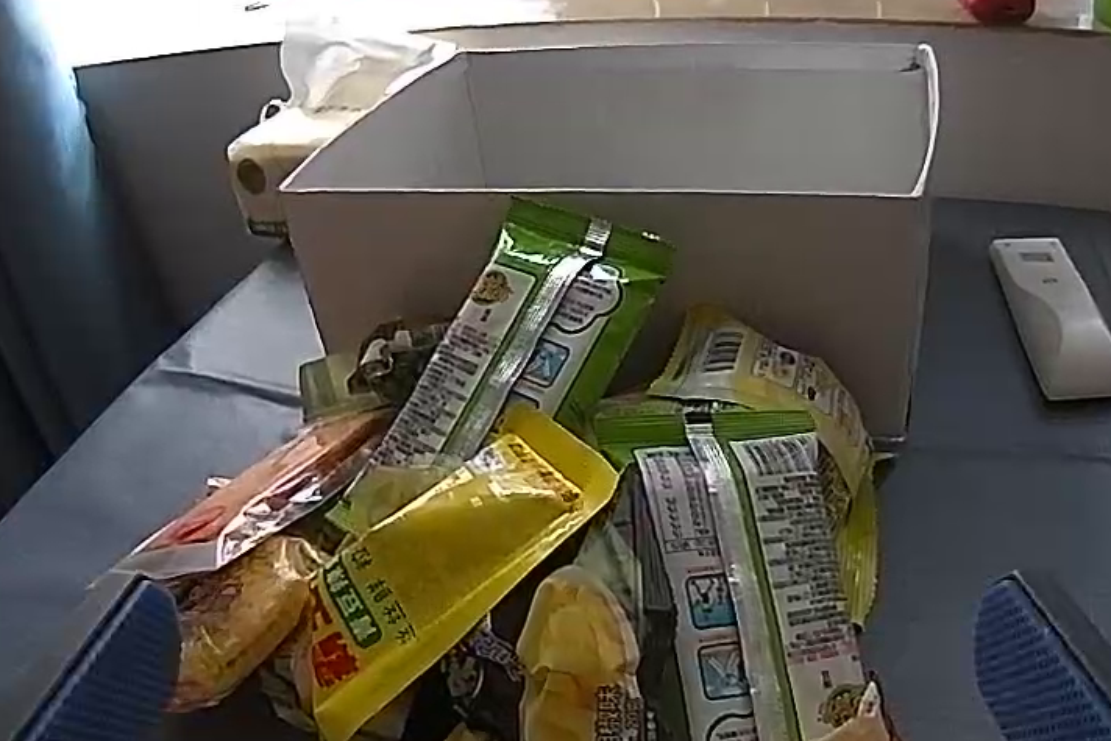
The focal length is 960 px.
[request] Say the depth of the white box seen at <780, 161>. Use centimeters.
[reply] 54.9 centimeters, roughly.
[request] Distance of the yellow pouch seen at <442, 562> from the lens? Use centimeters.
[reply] Roughly 27.9 centimeters from the viewpoint.
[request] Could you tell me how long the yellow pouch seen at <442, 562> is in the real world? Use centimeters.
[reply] around 11.3 centimeters
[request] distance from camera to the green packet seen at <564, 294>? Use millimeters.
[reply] Estimated at 352 millimeters.
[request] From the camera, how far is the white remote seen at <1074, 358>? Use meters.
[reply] Estimated at 0.395 meters.
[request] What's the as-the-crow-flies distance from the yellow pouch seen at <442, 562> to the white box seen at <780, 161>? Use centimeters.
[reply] I'd say 35.4 centimeters.
